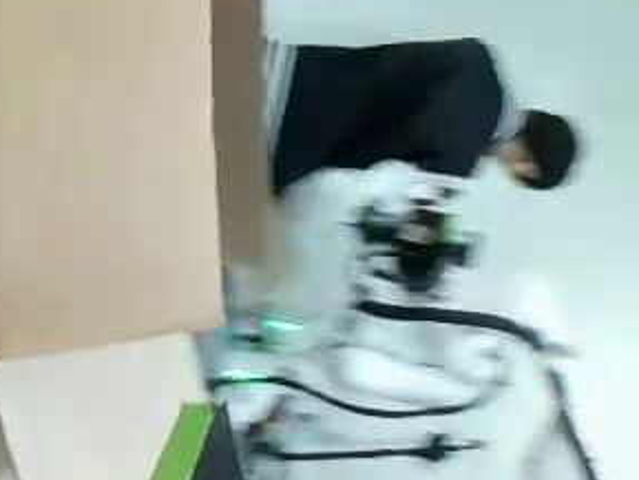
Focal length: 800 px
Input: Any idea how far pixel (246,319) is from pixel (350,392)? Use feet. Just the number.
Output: 1.1
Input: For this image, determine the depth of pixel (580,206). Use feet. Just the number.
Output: 10.1
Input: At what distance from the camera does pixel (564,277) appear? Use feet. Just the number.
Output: 10.2
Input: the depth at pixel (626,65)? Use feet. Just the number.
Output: 9.7
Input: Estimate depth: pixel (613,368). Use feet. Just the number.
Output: 10.3
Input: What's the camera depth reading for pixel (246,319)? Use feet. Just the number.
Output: 6.9
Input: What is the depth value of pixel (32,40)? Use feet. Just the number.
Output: 1.2
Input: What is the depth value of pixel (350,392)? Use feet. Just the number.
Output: 6.4
